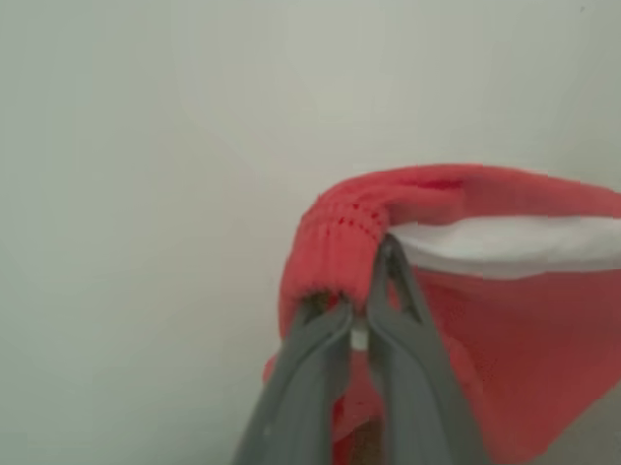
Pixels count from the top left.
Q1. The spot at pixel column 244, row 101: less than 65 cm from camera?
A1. yep

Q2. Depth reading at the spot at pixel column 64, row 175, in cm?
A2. 30.9 cm

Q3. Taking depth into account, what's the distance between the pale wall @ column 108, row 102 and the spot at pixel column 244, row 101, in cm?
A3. 9.1 cm

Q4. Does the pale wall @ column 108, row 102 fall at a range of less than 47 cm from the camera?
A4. yep

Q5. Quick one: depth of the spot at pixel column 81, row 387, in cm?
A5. 35.3 cm

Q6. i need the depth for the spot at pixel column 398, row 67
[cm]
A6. 42.5 cm

